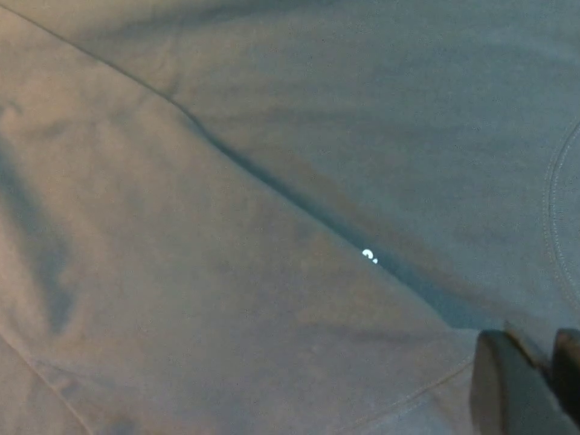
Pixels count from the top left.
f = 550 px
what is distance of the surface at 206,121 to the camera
Approx. 14.0 inches

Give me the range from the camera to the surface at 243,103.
Approx. 14.1 inches

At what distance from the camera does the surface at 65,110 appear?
Approx. 14.5 inches

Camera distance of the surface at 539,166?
Approx. 12.8 inches

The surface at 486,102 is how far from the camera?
Approx. 13.4 inches

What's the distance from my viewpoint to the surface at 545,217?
Approx. 12.5 inches

